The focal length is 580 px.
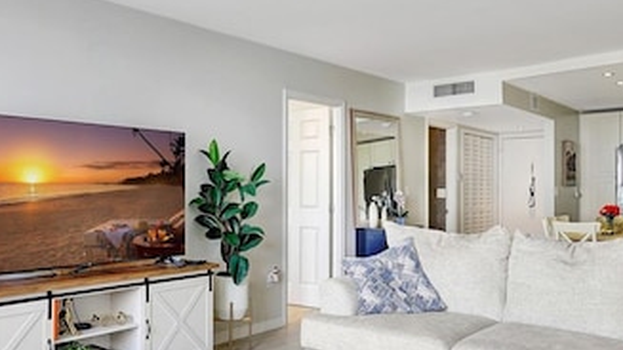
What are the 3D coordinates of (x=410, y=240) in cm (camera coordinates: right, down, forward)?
(61, 41, 363)

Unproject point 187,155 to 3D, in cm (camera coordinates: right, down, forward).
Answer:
(-93, -15, 426)

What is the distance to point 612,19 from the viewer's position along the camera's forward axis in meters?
4.37

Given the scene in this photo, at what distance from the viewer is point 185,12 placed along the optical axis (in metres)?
4.02

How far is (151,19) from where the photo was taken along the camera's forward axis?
405 cm

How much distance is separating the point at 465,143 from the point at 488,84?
67.9 inches

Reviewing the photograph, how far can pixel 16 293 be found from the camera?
9.12 feet

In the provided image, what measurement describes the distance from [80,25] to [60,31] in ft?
0.51

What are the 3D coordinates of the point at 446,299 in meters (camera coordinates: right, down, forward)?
(0.78, 0.73, 3.36)

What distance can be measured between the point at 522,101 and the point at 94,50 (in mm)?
4775

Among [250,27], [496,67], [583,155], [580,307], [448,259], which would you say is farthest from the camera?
[583,155]

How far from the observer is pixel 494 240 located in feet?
11.1

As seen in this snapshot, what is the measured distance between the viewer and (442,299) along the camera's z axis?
3.36 meters

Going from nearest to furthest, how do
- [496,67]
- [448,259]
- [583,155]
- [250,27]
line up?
1. [448,259]
2. [250,27]
3. [496,67]
4. [583,155]

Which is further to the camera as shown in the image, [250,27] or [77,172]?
[250,27]

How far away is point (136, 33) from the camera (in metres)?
3.94

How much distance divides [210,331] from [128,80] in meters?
1.79

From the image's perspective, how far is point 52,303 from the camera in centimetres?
294

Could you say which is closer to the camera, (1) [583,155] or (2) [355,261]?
(2) [355,261]

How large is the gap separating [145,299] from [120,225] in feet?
1.61

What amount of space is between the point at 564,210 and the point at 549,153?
2.75 feet

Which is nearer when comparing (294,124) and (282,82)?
(282,82)

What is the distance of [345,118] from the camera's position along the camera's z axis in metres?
5.78
